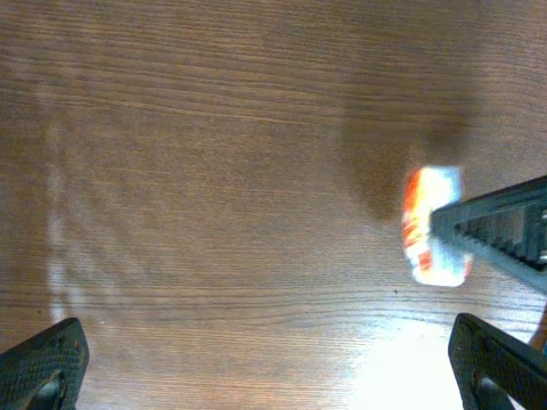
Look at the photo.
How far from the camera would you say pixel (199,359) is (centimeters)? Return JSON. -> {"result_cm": 31.9}
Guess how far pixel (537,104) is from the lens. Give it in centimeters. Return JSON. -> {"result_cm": 28.5}
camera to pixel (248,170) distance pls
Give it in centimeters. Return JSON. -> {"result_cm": 28.6}
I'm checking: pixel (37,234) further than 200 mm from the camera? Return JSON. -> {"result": true}
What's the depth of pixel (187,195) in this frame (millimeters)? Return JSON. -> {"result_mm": 289}
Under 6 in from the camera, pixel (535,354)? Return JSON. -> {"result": true}
